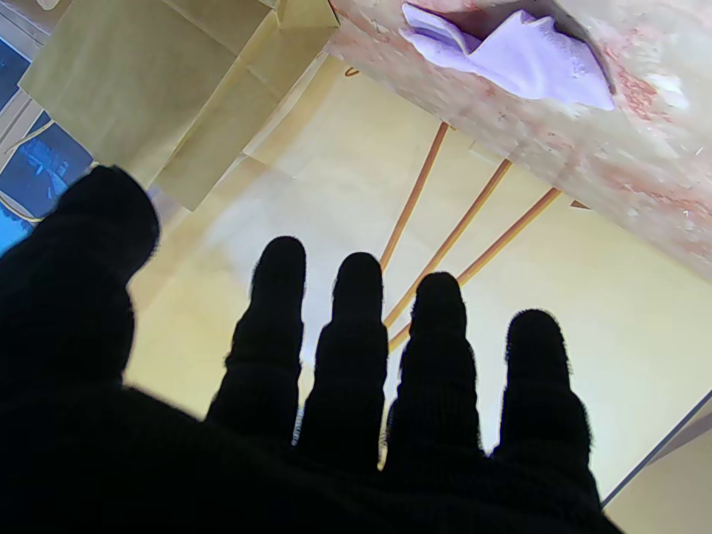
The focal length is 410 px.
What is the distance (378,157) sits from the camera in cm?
58.3

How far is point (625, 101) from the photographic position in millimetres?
262

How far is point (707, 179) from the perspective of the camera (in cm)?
27.8

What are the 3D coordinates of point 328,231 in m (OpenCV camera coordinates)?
(-0.042, -0.052, 0.592)

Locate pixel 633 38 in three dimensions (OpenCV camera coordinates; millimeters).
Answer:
(139, -115, 213)

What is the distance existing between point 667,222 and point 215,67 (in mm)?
422

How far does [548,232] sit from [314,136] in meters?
0.352

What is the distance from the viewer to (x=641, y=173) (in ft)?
1.071

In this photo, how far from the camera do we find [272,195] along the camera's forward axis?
2.011 feet

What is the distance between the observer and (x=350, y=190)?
0.592 m

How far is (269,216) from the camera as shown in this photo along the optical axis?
23.93 inches

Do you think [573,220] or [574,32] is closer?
[574,32]

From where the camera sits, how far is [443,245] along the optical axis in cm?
54.0

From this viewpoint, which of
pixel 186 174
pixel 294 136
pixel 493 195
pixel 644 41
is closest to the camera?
pixel 644 41

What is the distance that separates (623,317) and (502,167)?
215 millimetres

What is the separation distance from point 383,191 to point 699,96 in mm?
384

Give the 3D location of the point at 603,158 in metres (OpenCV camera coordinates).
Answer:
(0.198, -0.087, 0.343)

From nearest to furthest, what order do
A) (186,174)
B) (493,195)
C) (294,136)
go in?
(186,174) < (493,195) < (294,136)

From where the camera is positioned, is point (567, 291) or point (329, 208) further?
point (329, 208)

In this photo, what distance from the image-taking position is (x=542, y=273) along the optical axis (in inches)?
19.46

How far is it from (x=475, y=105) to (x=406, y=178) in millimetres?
162

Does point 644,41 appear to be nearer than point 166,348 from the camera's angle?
Yes

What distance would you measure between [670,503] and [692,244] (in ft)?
0.883
